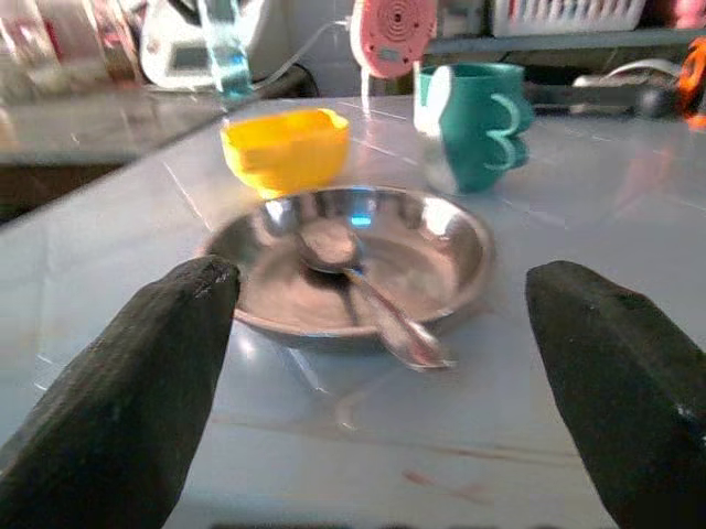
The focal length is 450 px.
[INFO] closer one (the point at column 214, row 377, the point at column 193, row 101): the point at column 214, row 377
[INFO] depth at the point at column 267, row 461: 16.6 cm
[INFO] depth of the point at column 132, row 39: 108.6 cm
